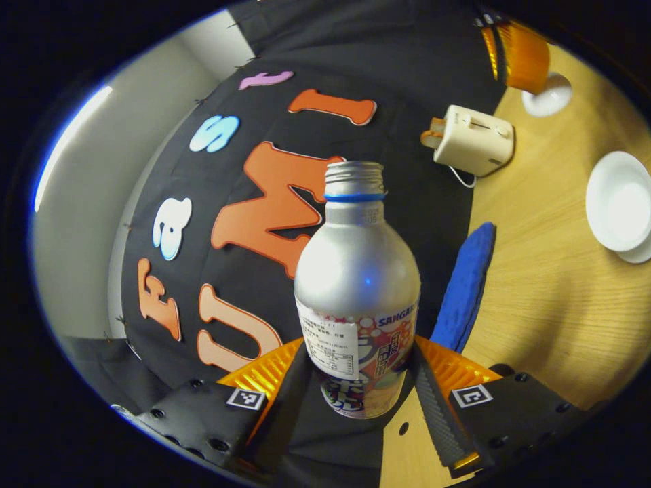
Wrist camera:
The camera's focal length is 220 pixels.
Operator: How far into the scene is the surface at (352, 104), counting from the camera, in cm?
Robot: It's about 56.5 cm away.
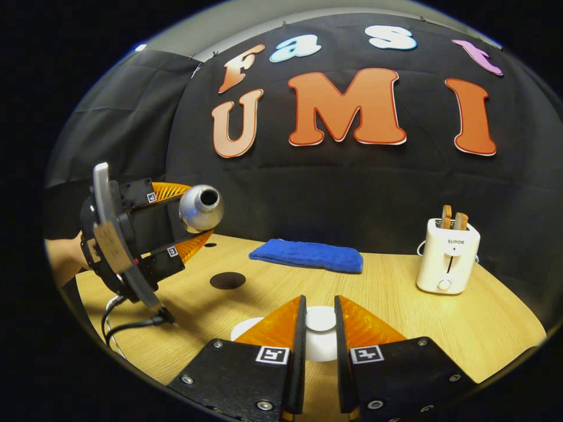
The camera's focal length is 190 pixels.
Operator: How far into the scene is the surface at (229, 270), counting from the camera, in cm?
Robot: It's about 52.6 cm away.
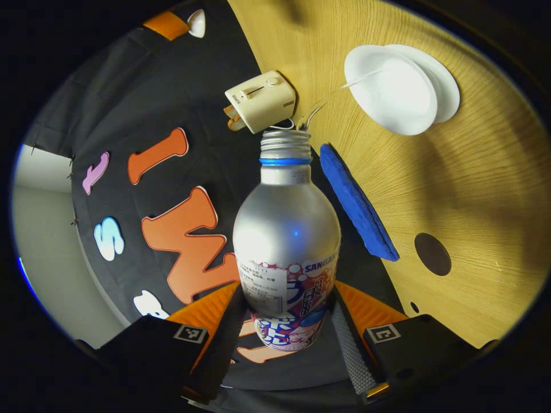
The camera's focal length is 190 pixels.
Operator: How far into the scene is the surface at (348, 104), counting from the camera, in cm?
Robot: It's about 23.4 cm away.
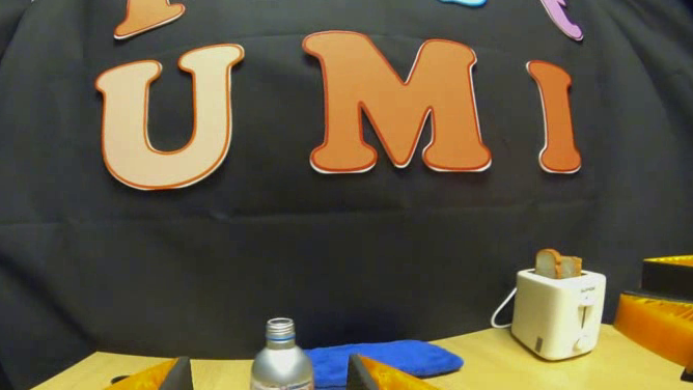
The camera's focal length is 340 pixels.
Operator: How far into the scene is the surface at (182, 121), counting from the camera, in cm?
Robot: It's about 56.1 cm away.
